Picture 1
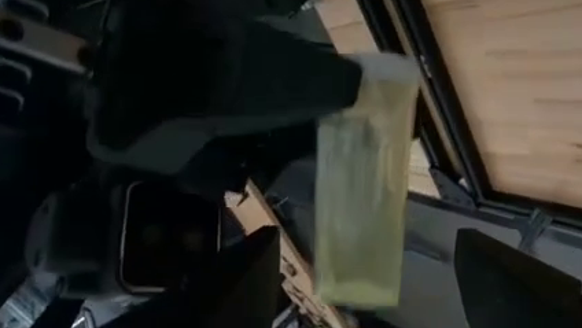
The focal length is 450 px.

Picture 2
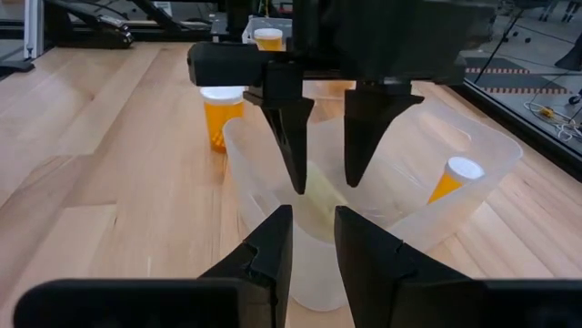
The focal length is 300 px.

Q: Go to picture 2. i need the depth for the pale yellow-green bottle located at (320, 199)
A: 28.2 cm
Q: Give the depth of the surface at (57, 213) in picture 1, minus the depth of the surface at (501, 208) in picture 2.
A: -11.2 cm
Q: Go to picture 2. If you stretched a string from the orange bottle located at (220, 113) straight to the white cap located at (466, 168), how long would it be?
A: 22.4 cm
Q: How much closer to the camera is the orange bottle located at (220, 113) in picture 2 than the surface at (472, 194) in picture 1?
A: 24.8 cm
